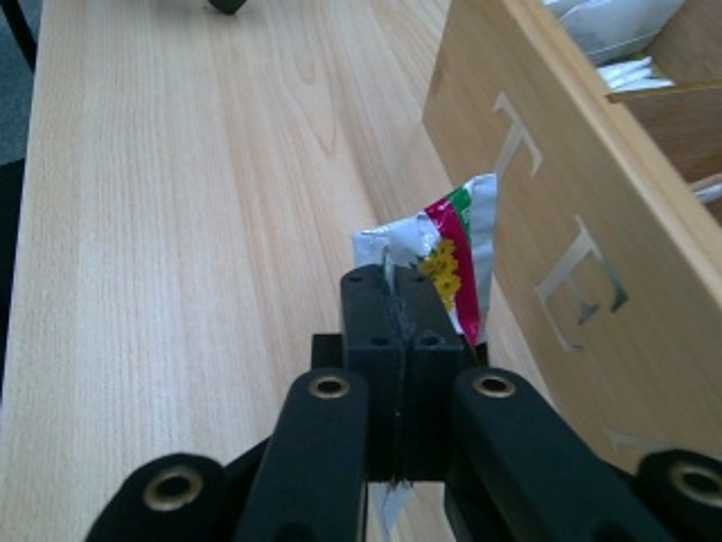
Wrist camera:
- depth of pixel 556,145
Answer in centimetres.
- 14.0 centimetres
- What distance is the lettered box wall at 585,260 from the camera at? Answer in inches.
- 5.4 inches
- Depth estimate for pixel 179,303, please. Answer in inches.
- 6.7 inches
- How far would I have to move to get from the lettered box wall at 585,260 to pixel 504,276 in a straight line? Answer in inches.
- 1.8 inches
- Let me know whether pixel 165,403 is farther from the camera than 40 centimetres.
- Nope
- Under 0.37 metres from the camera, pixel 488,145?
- Yep
